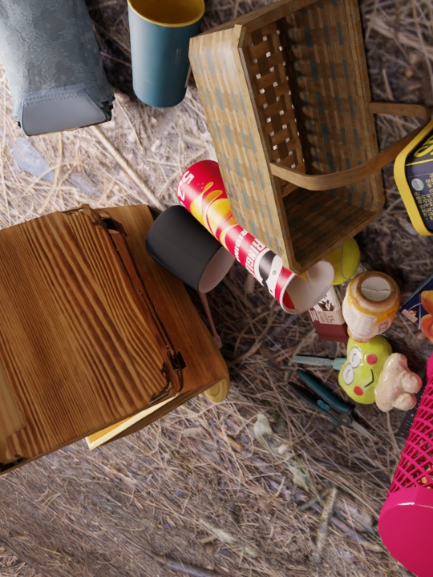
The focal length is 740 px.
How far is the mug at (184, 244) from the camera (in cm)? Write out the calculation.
Edge pixels: (155, 218), (219, 282)
Real size parallel to the image plane ≈ 12.0 cm
Size in the image = √((219 - 155)² + (282 - 218)²) = 91 px
Depth = focal length × real size / size in the image = 740 × 12.0 / 91 = 97.6 cm
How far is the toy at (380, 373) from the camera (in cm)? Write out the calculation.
Edge pixels: (338, 378), (421, 379)
Real size parallel to the image plane ≈ 10.3 cm
Size in the image = √((421 - 338)² + (379 - 378)²) = 83 px
Depth = focal length × real size / size in the image = 740 × 10.3 / 83 = 91.8 cm
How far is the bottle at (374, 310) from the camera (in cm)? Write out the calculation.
Edge pixels: (369, 270), (369, 341)
Real size parallel to the image plane ≈ 8.3 cm
Size in the image = 341 - 270 = 71 px
Depth = focal length × real size / size in the image = 740 × 8.3 / 71 = 86.5 cm
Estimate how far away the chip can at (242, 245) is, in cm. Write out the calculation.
Edge pixels: (187, 168), (320, 301)
Real size parallel to the image plane ≈ 21.3 cm
Size in the image = √((320 - 187)² + (301 - 168)²) = 188 px
Depth = focal length × real size / size in the image = 740 × 21.3 / 188 = 83.8 cm
